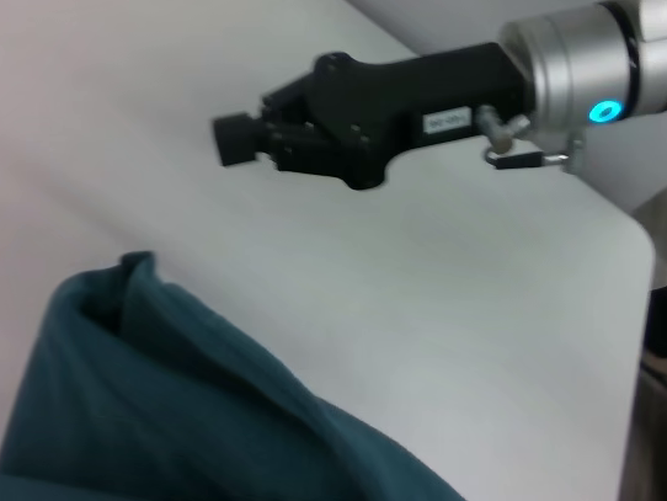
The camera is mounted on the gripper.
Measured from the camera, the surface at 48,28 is 19 inches away.
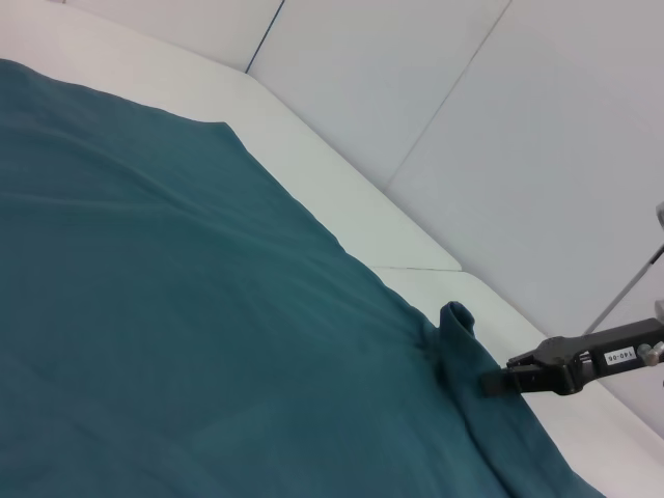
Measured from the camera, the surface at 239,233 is 23 inches away.
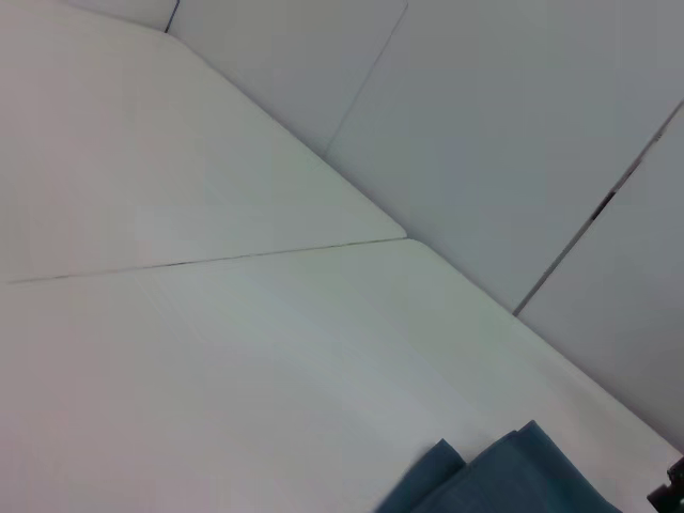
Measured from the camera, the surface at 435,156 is 36 inches away.
